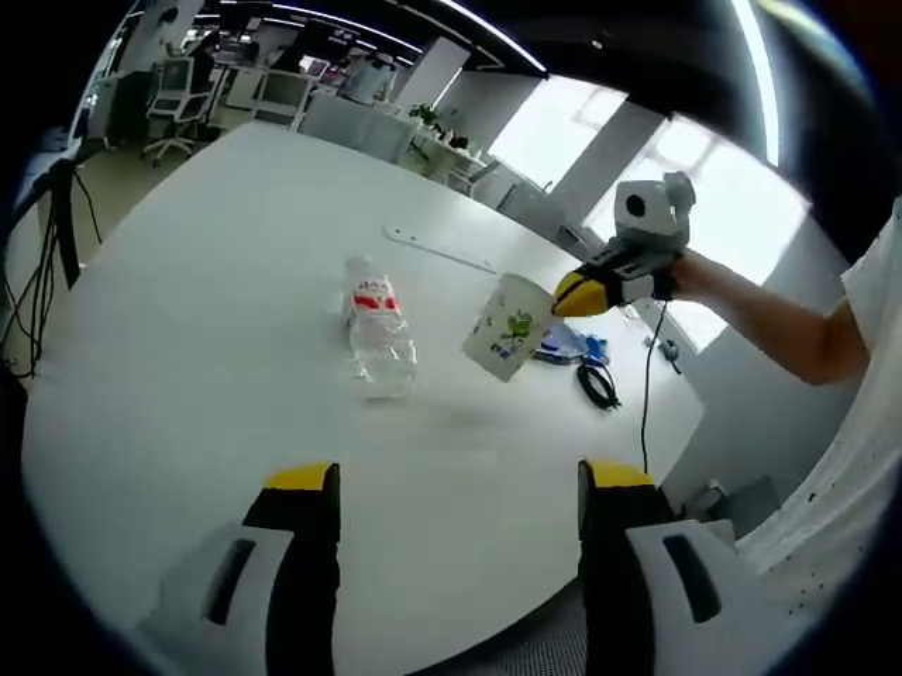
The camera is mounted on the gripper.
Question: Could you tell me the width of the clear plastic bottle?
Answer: ~55 mm

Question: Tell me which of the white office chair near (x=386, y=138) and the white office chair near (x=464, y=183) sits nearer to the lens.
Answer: the white office chair near (x=386, y=138)

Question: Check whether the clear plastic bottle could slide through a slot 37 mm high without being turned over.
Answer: no

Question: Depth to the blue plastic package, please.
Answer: ~575 mm

